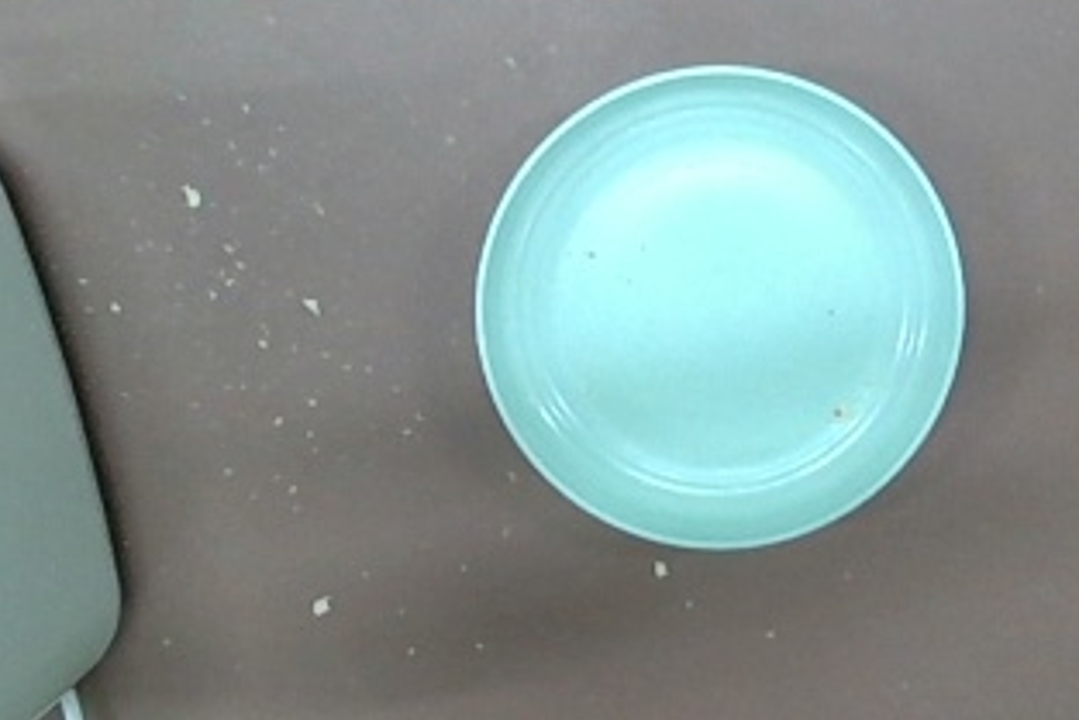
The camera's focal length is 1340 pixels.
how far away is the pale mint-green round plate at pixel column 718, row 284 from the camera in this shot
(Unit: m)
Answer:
About 0.561 m.
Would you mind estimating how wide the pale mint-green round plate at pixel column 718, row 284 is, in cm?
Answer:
About 19.9 cm.
